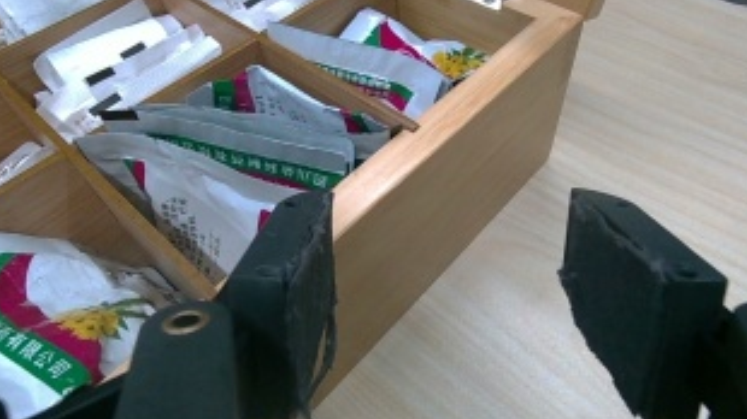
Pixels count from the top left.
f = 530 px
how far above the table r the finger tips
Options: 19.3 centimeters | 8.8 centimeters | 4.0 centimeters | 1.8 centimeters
8.8 centimeters
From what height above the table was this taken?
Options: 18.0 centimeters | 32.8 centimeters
18.0 centimeters
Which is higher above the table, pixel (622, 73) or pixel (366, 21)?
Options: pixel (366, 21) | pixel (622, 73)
pixel (366, 21)
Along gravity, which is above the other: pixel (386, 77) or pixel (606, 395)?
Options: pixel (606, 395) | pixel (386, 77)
pixel (386, 77)
